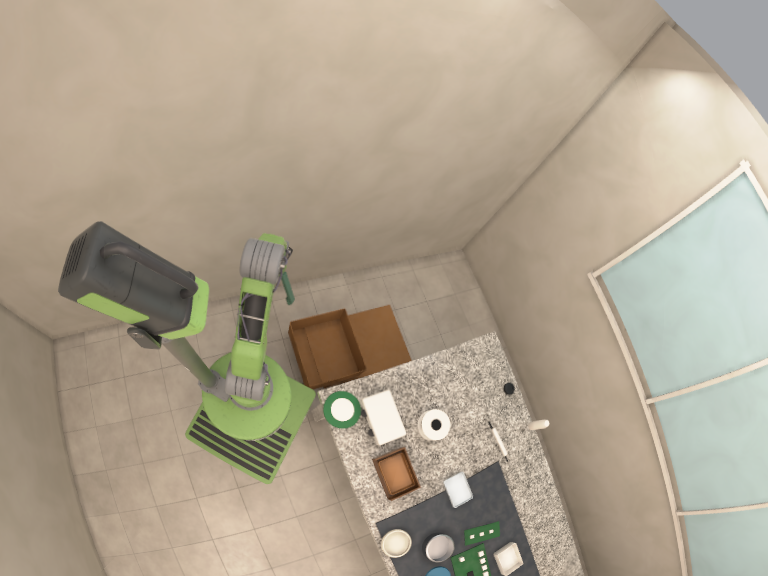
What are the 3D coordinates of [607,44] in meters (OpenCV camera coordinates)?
(1.115, -1.215, 1.243)

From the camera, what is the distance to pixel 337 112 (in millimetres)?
1286

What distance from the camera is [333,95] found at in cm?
119.6

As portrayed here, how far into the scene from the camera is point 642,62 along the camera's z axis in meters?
1.32

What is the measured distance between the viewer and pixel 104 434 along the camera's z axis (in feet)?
5.70

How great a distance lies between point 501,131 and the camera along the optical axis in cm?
175.3

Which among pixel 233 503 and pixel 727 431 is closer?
pixel 727 431

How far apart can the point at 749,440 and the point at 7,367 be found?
4.16 m

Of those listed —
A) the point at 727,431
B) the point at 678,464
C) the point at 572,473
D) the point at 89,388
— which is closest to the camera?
the point at 727,431

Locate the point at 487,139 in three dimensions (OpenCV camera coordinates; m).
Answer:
(0.567, -0.814, 1.788)

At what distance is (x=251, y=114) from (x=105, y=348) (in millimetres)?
2012

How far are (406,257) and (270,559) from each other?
2.53 m

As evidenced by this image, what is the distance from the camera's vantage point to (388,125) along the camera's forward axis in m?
1.46

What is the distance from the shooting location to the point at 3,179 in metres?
0.73

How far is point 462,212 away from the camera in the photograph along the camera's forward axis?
8.373ft

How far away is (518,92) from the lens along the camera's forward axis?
1.48 metres

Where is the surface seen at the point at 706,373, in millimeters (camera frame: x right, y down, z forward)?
(1787, 474, 1368)

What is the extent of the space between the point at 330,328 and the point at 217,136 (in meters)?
1.67

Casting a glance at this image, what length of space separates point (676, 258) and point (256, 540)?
3013 millimetres

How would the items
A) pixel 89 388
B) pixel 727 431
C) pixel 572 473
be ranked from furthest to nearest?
pixel 572 473, pixel 89 388, pixel 727 431

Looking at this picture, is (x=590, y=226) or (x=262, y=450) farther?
(x=590, y=226)

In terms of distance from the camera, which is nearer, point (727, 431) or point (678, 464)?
point (727, 431)

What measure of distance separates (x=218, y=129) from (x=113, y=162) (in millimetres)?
432
